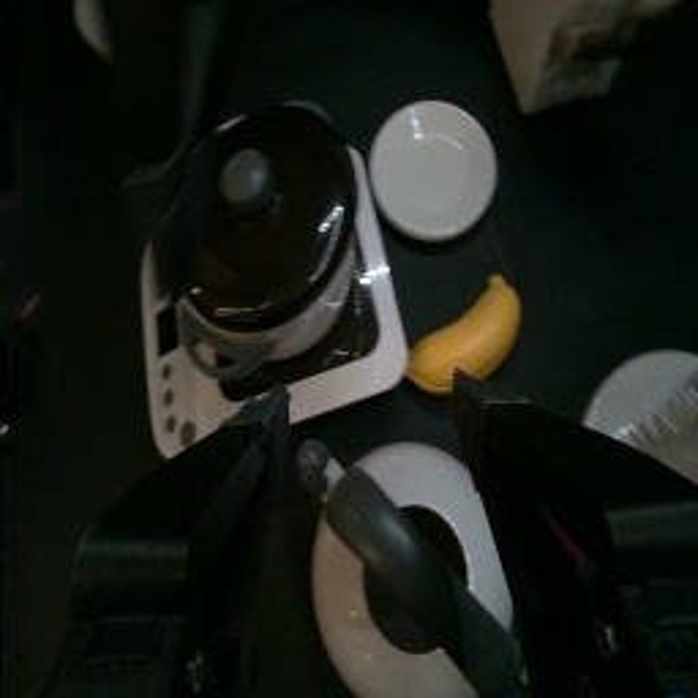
- Give me the depth of the surface at (x=205, y=276). I need it in centimetres. Return JSON.
- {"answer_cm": 21.2}
- In this picture, how far from the camera is the cooker at pixel (x=260, y=241)? I need it in centimetres. Return JSON.
- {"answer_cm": 21.2}
- For this image, determine the depth of the surface at (x=241, y=617). I need it in centimetres. Return JSON.
- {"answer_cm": 10.2}
- What is the distance between the surface at (x=241, y=617) and the surface at (x=148, y=541), measured point to point? I need it in centimetres. Return JSON.
- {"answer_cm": 3.9}
